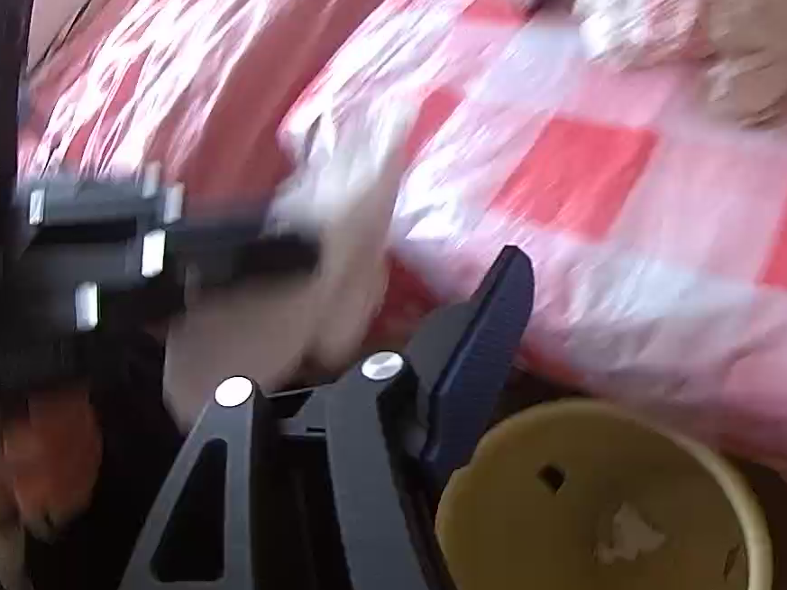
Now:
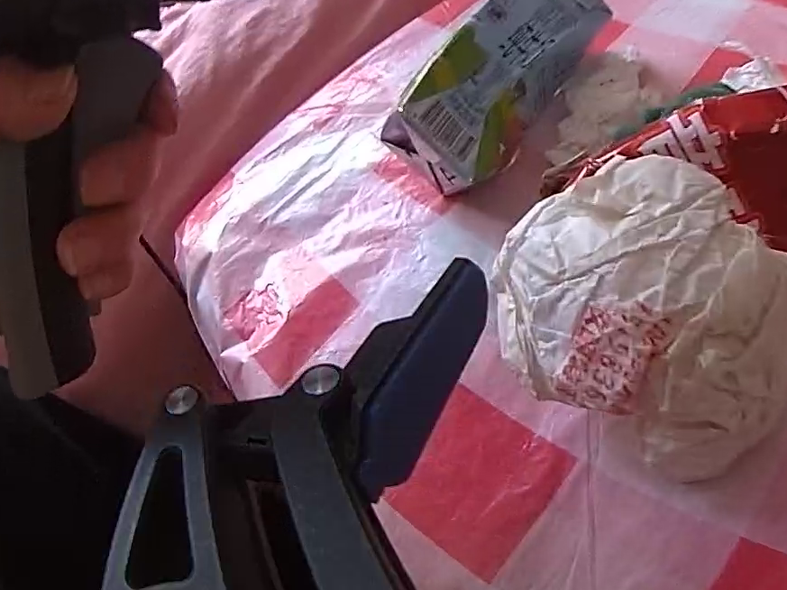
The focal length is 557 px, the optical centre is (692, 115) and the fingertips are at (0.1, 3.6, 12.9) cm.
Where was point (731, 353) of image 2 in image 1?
out of view
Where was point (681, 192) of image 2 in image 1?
out of view
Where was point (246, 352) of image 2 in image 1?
[366, 163]
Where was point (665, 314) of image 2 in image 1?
out of view
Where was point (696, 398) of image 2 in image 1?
[742, 26]
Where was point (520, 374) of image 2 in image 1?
[610, 59]
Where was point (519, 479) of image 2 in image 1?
[617, 161]
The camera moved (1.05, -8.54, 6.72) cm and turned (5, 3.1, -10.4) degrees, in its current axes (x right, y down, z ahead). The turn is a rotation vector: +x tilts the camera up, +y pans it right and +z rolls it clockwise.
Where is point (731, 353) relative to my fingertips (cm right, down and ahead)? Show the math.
Match in image 1: out of view, so can't triangulate
Depth ≈ 13.6 cm
Right of the camera ≈ 1.0 cm
Down from the camera ≈ 6.2 cm
From the fingertips = (right, down, depth) - fingertips = (1.0, 6.2, 13.6) - (0.1, 3.6, 12.9) = (0.9, 2.6, 0.7) cm
Between the fingers? no
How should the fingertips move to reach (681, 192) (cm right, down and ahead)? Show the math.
Match in image 1: out of view, so can't triangulate
Depth ≈ 15.9 cm
Right of the camera = (x - centre x) · depth / focal length = (681 - 692) · 15.9 / 557 = -0.3 cm
Down from the camera = (y - centre y) · depth / focal length = (192 - 115) · 15.9 / 557 = 2.2 cm
From the fingertips = (right, down, depth) - fingertips = (-0.3, 2.2, 15.9) - (0.1, 3.6, 12.9) = (-0.4, -1.4, 3.0) cm
Between the fingers? no
